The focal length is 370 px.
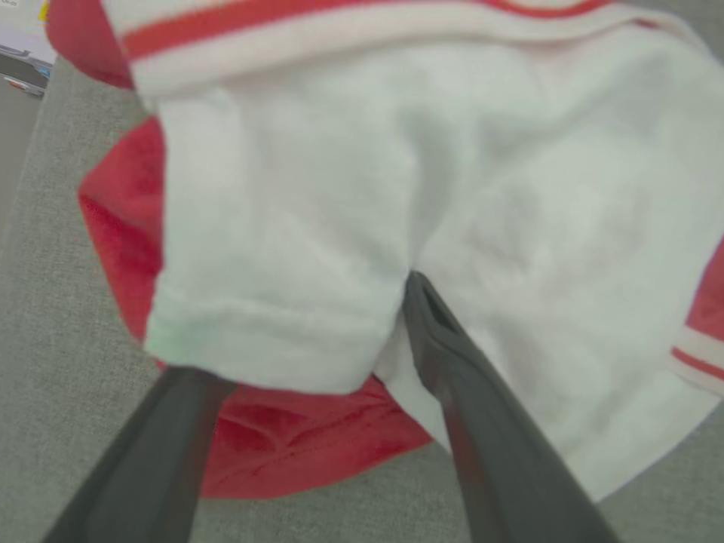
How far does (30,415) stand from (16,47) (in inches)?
17.52

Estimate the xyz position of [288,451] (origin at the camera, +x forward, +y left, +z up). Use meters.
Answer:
(0.112, 0.023, -0.055)

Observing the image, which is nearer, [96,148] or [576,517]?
[576,517]

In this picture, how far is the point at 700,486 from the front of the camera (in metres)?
0.12

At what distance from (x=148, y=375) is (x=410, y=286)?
0.329 feet

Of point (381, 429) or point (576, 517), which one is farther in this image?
point (381, 429)

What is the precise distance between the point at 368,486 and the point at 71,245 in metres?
0.14

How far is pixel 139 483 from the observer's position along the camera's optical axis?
5.3cm

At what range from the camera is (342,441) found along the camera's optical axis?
0.11 m

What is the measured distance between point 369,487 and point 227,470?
0.04 metres

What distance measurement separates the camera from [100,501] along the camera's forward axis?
0.05 m

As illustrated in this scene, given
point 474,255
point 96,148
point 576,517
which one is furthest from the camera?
point 96,148

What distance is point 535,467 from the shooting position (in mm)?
61

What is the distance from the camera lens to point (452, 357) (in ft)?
0.26

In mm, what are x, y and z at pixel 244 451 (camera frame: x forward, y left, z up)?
(110, 36, -55)

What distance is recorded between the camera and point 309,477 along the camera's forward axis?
0.12 meters

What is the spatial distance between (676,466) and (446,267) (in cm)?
9.6

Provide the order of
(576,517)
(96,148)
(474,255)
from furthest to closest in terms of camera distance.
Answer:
(96,148) → (474,255) → (576,517)

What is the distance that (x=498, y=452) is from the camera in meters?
0.07

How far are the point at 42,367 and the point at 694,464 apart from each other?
0.23 meters

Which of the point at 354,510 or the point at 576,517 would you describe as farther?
the point at 354,510

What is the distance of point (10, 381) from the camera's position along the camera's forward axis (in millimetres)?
131

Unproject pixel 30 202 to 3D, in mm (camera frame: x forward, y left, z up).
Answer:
(134, 138, 29)
